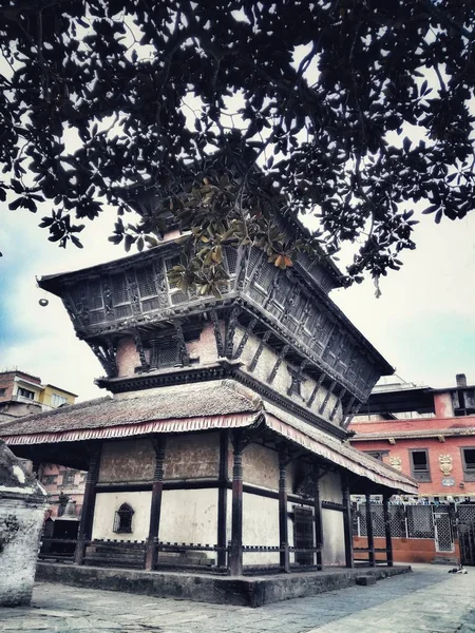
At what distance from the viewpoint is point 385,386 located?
134 feet

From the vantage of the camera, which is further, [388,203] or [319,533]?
[319,533]

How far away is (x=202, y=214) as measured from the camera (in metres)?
5.55

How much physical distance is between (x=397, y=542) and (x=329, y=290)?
16485mm

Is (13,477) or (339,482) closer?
(13,477)

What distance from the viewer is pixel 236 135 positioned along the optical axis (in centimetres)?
583

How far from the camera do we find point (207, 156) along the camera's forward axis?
616cm

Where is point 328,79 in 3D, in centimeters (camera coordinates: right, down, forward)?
(103, -267, 546)

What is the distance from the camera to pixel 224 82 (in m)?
5.67

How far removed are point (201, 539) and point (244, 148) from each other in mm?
8522

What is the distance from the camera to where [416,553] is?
1057 inches

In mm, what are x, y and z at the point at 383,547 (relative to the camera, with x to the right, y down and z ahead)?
(8264, 13037, 27422)

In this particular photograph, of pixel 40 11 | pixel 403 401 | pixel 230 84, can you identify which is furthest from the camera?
pixel 403 401

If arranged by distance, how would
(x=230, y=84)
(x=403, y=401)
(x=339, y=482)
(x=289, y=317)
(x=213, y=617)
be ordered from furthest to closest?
(x=403, y=401)
(x=339, y=482)
(x=289, y=317)
(x=213, y=617)
(x=230, y=84)

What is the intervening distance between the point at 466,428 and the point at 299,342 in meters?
17.7

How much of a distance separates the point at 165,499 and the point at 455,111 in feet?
32.4

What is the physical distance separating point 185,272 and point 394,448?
27655 millimetres

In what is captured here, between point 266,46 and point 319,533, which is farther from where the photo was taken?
point 319,533

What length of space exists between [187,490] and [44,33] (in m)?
9.31

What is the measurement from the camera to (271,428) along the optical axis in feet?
30.8

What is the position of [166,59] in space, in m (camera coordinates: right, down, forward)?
(-0.75, -2.72, 5.12)

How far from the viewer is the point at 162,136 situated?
563 cm

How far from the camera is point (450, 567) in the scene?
23703 millimetres
